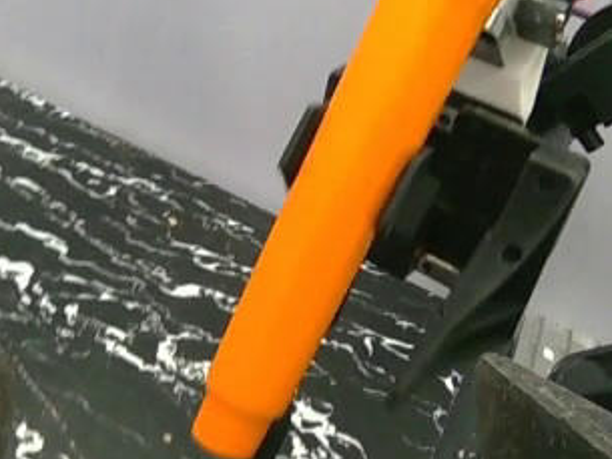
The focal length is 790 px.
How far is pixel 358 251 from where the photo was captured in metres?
0.267

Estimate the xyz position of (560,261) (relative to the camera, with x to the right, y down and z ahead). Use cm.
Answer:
(23.9, 3.1, 75.7)

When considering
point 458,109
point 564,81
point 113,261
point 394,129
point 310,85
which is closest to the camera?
point 394,129

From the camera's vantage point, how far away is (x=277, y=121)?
0.787 meters

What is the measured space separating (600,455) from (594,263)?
690 millimetres

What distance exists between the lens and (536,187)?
1.060 ft

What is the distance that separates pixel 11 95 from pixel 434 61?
0.688m

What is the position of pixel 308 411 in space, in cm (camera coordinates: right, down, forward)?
(0.1, 13.5, 57.4)

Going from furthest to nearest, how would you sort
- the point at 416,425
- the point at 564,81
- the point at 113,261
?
the point at 113,261 > the point at 416,425 > the point at 564,81

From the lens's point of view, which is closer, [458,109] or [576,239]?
[458,109]

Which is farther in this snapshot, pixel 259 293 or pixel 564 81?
pixel 564 81

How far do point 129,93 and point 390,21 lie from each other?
629 mm

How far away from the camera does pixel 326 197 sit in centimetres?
26.1

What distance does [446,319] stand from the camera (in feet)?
1.113

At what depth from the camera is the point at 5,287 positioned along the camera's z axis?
0.578 metres

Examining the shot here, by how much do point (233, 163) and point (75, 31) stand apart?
224 millimetres

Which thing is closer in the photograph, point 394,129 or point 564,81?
point 394,129

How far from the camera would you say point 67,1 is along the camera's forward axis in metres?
0.831

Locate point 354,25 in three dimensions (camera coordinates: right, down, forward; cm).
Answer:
(4.2, -18.3, 72.4)

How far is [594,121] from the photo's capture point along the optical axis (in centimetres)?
38.4

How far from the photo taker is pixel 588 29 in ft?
1.242

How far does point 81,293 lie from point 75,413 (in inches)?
4.94

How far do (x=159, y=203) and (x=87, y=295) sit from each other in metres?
0.167
